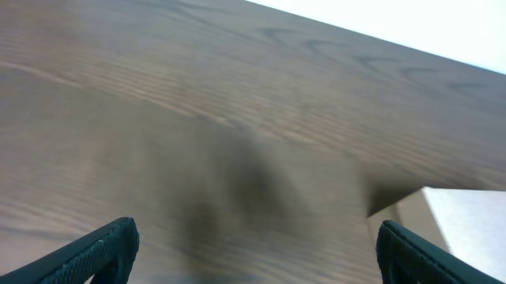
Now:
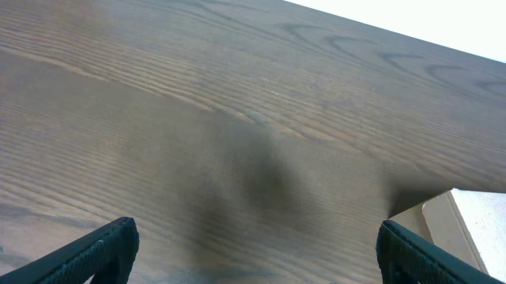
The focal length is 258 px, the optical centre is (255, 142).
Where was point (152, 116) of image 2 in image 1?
[131, 123]
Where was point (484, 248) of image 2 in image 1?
[454, 243]
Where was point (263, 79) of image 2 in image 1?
[244, 83]
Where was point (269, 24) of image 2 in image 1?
[250, 29]
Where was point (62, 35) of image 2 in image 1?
[35, 40]
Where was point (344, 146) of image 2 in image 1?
[324, 148]
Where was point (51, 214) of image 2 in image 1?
[24, 228]
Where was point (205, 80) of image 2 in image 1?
[185, 85]
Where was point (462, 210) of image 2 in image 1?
[435, 207]
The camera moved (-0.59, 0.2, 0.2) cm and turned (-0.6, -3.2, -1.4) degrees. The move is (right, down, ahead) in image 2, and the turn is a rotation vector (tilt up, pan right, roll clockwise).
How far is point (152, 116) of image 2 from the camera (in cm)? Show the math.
Same point in image 1: (131, 123)
Lens distortion: small
Corrected for the turn = (131, 123) rotated by (0.6, 3.2, 1.4) degrees = (149, 118)
Disparity in x = 149 − 152 = -3 px, too small to triangulate
Estimated depth ≈ 34.5 cm
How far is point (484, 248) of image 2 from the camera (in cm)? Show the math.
Same point in image 1: (454, 243)
Lens distortion: small
Corrected for the turn = (454, 243) rotated by (0.6, 3.2, 1.4) degrees = (474, 250)
Disparity in x = 474 − 484 = -10 px
Pixels from centre = 474 − 255 = 219 px
Depth = (focal length × move right − pixels from centre × move ahead) / disparity = (258 × (-0.59) − 219 × 0.2) / (-10) = (-152.22 − 43.8) / (-10) = -196.02 / (-10) = 19.6 cm
